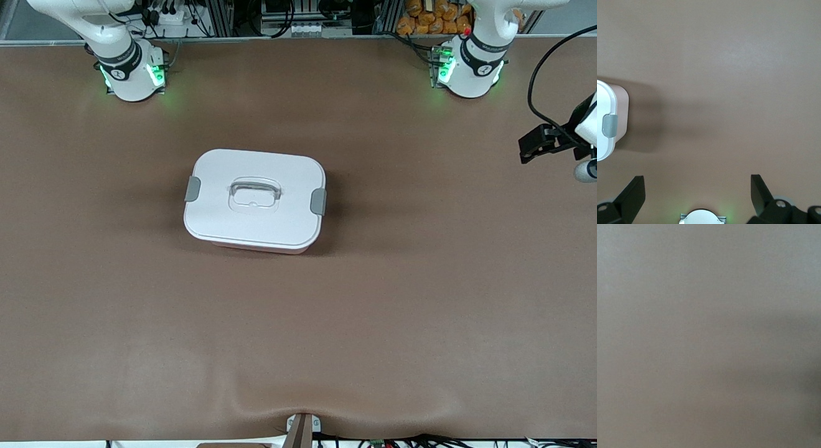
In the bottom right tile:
The camera sees the spot at (725,398) at a depth of 590 mm.
The camera's distance to the spot at (671,345) comes out to 568 mm.
From the lens, the spot at (804,302) is about 575 mm away.
The distance between the lens and the spot at (602,296) is 546 mm.
The distance from the spot at (719,412) to the spot at (725,398) is 32 mm.
Going straight from the spot at (602,296) to the spot at (804,302) covers 358 mm.
A string stretched from the spot at (671,345) to the spot at (672,359) would measure 27 mm.
